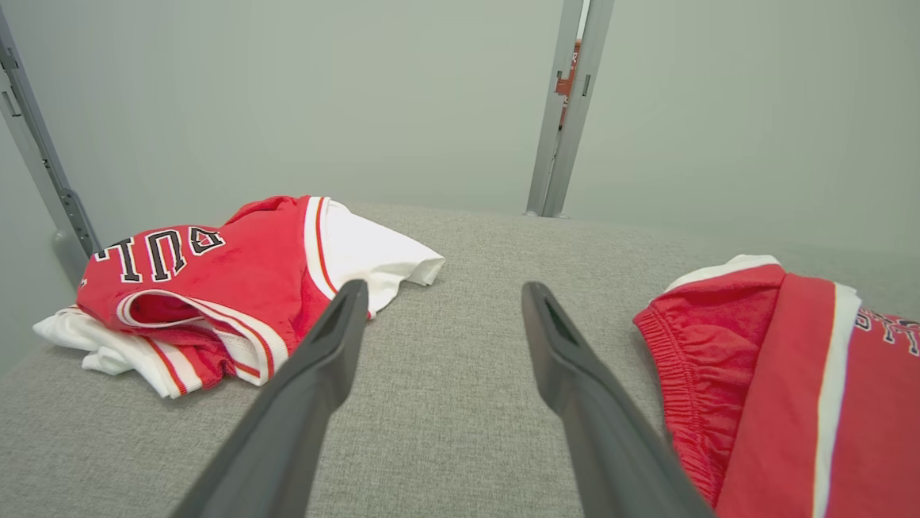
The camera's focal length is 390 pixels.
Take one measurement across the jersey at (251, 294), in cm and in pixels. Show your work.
Real size ≈ 25.7 cm
Edges: (64, 345), (426, 247)
Size in pixels = √((426 - 64)² + (345 - 247)²) = 375 px
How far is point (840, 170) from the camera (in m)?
0.71
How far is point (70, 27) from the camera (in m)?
0.64
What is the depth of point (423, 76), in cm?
67.0
